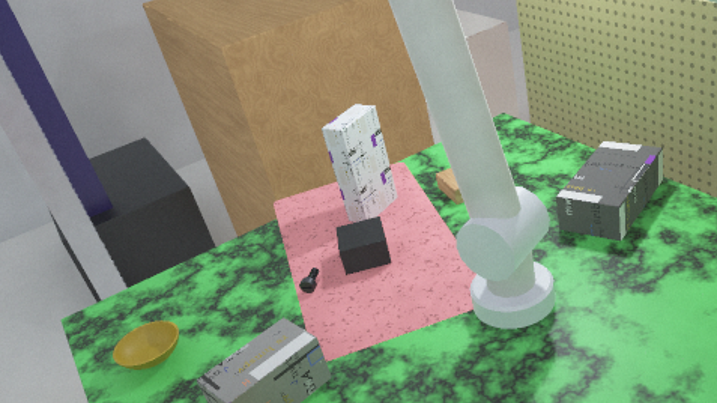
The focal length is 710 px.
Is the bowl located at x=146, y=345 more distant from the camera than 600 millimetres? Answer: Yes
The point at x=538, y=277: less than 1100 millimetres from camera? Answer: Yes
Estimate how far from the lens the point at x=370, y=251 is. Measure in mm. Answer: 1021
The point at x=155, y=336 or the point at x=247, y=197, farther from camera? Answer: point at x=247, y=197
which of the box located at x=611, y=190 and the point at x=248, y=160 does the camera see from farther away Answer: point at x=248, y=160
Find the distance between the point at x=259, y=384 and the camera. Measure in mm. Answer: 787
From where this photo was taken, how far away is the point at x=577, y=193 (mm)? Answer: 969
